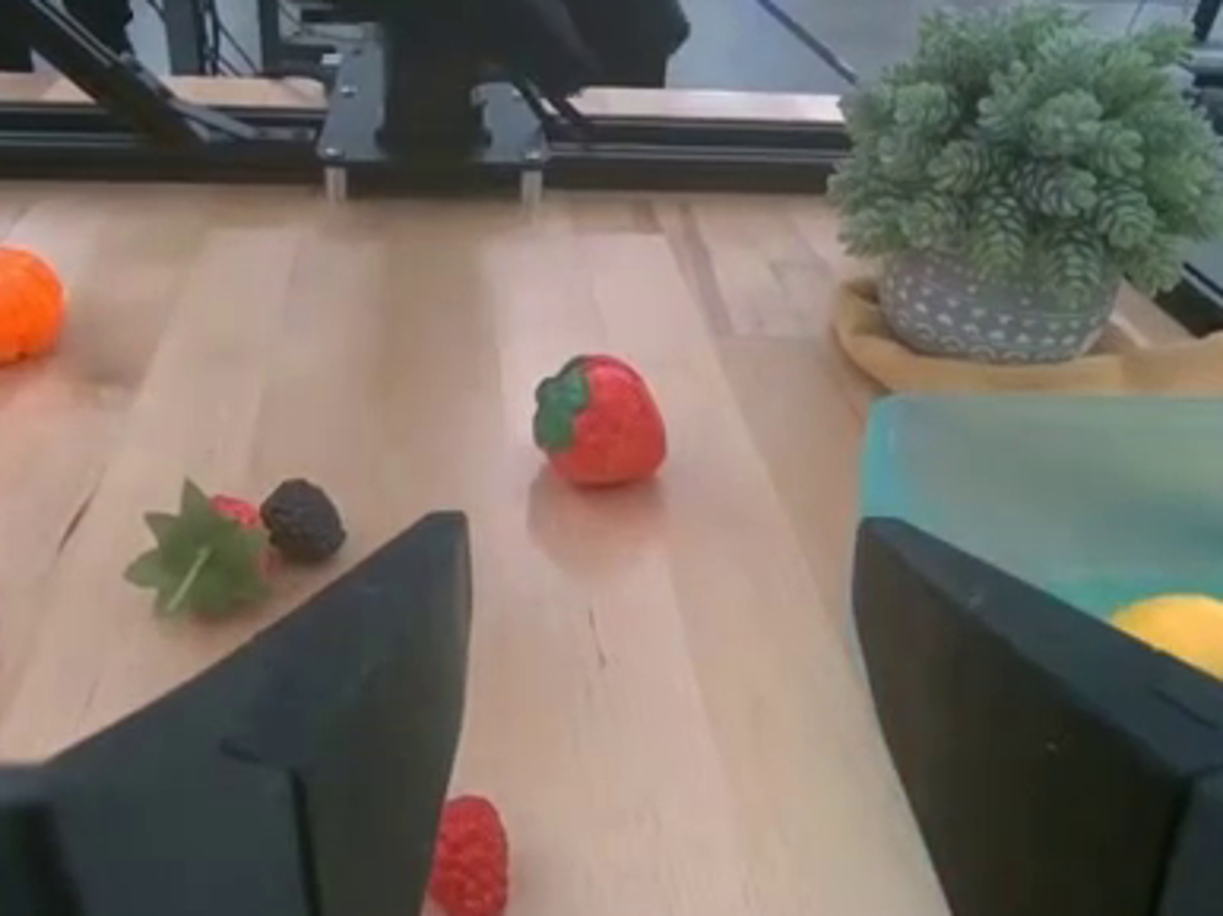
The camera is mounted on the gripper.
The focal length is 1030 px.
Placing ten identical items end to end, which would make the longer row: ten of the bushy plant or the strawberry @ 603,442?
the bushy plant

If someone viewed this photo upside down, would the bushy plant look lower than the lemon to them?
yes

Would you advise leaving a smaller empty area for the bushy plant than for the strawberry @ 603,442 on a desk?
no

When the bushy plant is dragged toward the photo's centre, which side of it trails, right or left?
right

If a card slides sideways across the lens and the strawberry @ 603,442 is still visible after the bushy plant is hidden, which side did the card come from, right or left?
right

As a shutter curtain closes across the frame starting from the left, which is hidden last, the lemon or the strawberry @ 603,442?
the lemon

